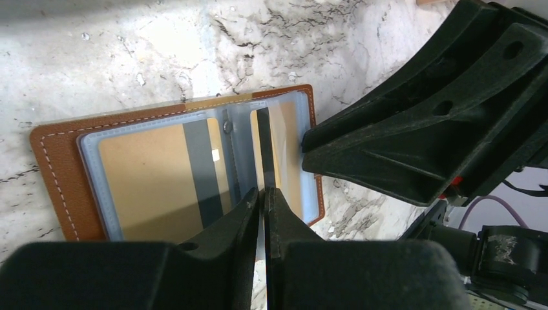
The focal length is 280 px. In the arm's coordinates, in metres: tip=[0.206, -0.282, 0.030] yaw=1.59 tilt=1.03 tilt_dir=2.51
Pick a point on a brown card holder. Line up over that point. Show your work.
Brown card holder: pixel (53, 137)
Going straight down, the gripper lands at: (243, 188)
Error right in the picture ≈ -0.083 m
Error up in the picture ≈ 0.032 m
Picture right, in the arm's axes = (cos(yaw), sin(yaw)) = (cos(1.59), sin(1.59)) = (-0.019, 1.000)
Picture up, in the arm's axes = (-sin(yaw), cos(yaw)) = (-1.000, -0.019)
Move = error right × picture right + error up × picture up = -0.083 × (-0.019, 1.000) + 0.032 × (-1.000, -0.019) = (-0.030, -0.084) m
New position = tip + move = (0.206, -0.282) + (-0.030, -0.084) = (0.176, -0.366) m
Length of the move = √((-0.030)² + (-0.084)²) = 0.089 m
Lined up to begin with (within 0.02 m)? 0.089 ≥ 0.02, so no
